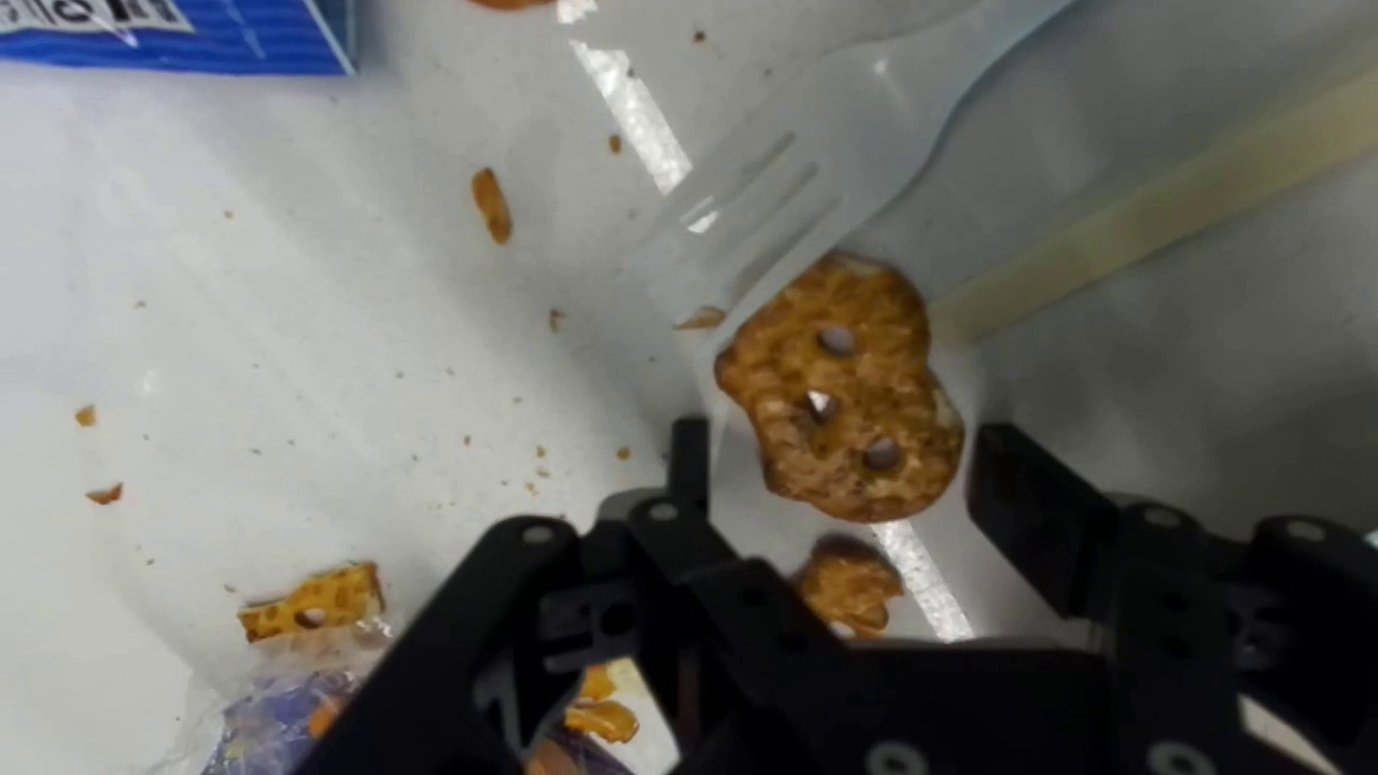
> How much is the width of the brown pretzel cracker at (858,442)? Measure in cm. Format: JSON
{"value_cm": 3.7}
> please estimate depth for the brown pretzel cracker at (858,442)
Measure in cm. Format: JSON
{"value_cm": 16.0}
